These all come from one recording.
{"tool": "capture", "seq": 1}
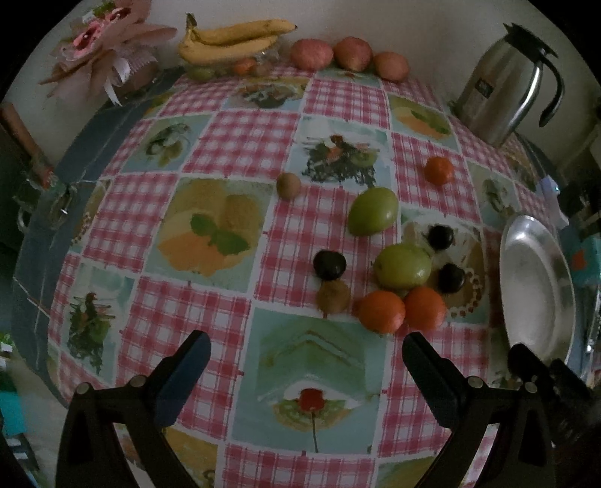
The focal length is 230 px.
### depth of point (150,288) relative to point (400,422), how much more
3.5 cm

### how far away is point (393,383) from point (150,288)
23.6 cm

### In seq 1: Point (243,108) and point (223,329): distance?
29.3 cm

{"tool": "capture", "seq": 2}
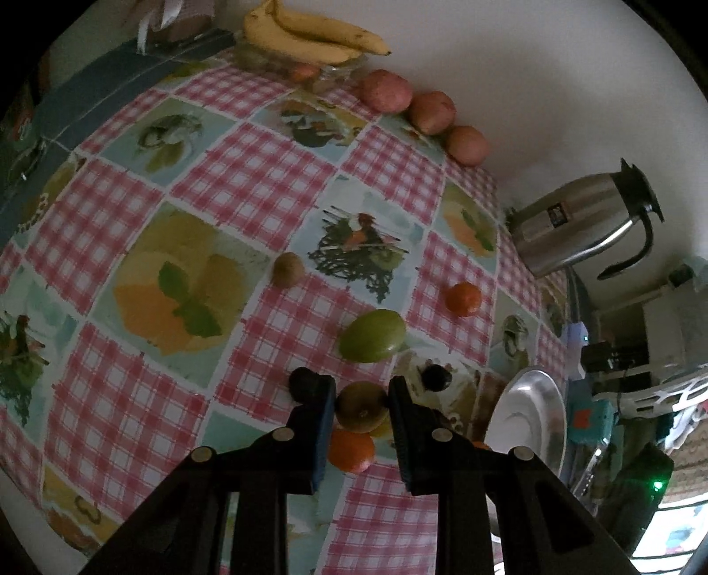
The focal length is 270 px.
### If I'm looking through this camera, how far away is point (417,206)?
29.8 cm

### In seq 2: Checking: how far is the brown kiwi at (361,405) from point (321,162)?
24.6 cm

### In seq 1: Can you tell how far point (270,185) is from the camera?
22.6 cm

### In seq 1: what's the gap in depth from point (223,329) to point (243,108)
9.1 cm

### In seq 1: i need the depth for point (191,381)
7.9 cm

